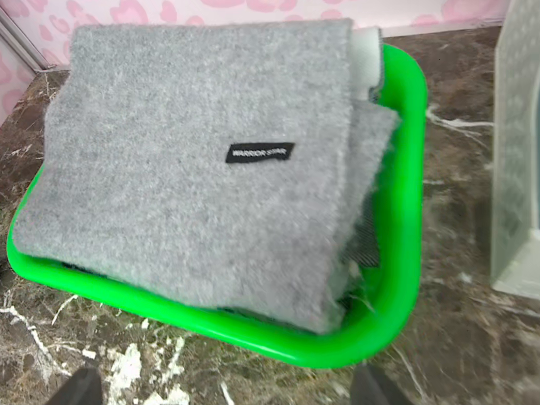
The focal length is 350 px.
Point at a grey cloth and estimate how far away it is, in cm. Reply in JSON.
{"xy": [212, 233], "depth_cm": 23.8}
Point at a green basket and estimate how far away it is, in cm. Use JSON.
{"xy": [375, 319], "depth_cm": 20.7}
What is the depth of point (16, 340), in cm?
41.2
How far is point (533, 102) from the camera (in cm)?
24.6
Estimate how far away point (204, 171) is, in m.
0.27
